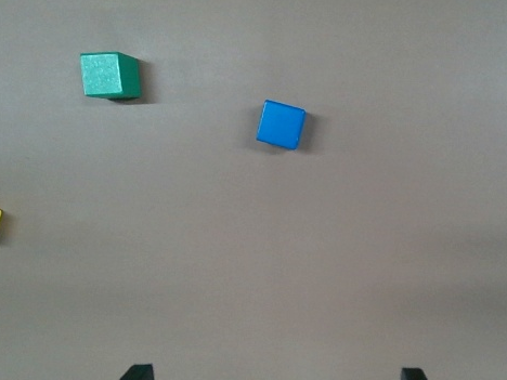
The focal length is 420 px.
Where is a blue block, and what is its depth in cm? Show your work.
Pixel: (281, 123)
Endpoints: (260, 119), (302, 130)
Span in pixels = √((302 - 260)² + (130 - 119)²) = 43 px
Actual span ≈ 5.0 cm
Distance from the camera = focal length · actual span / span in pixels = 420 · 5.0 / 43 = 48.8 cm
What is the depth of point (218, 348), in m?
0.629
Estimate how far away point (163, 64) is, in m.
0.545
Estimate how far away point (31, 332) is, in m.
0.642
